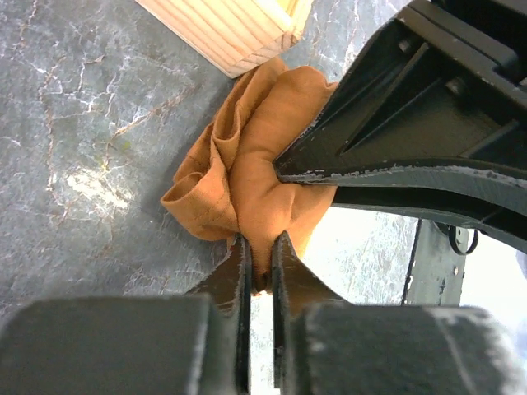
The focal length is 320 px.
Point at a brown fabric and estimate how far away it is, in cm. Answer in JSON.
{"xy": [227, 191], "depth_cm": 13.4}
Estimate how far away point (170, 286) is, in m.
0.141
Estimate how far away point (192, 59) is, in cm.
15.4
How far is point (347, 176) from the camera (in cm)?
12.1
